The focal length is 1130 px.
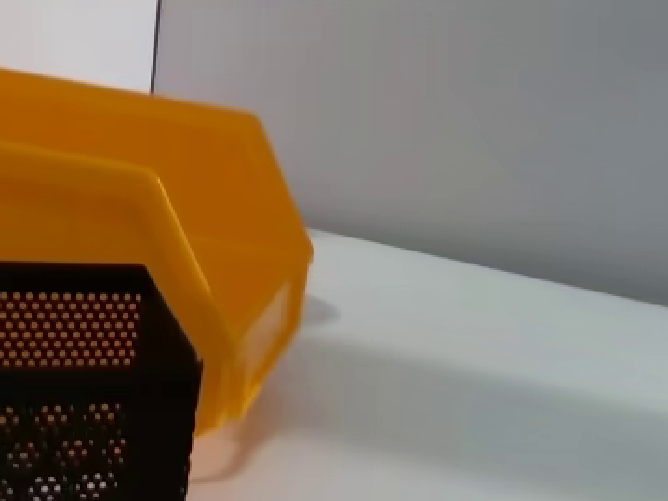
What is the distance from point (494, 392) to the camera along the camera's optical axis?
537mm

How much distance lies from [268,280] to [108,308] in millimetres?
177

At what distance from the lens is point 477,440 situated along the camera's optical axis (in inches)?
19.01

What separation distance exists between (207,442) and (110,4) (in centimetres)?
37.1

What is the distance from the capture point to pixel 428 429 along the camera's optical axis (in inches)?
19.25

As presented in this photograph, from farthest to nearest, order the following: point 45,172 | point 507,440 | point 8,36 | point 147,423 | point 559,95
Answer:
1. point 559,95
2. point 8,36
3. point 507,440
4. point 45,172
5. point 147,423

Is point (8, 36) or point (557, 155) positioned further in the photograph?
point (557, 155)

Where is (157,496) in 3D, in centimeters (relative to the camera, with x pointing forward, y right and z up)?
(26.3, -4.1, -5.7)

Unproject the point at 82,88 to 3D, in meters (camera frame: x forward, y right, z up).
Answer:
(0.502, -0.109, 0.070)

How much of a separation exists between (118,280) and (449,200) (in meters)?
0.472

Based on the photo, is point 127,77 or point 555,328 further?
point 127,77

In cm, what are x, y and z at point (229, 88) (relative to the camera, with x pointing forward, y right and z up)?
(78.5, -7.1, 11.1)

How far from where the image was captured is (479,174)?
0.755m

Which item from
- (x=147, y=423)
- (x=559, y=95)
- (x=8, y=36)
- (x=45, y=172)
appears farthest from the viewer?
(x=559, y=95)

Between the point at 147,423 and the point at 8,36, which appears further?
the point at 8,36

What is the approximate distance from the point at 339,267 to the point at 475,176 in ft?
0.412

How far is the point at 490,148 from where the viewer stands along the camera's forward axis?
74.9 centimetres

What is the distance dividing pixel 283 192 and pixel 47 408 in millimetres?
261

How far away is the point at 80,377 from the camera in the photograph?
249 mm

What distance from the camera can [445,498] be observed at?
0.432 meters

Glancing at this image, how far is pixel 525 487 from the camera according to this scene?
0.449 metres

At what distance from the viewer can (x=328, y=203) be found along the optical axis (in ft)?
2.581

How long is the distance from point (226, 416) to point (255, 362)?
0.128 feet
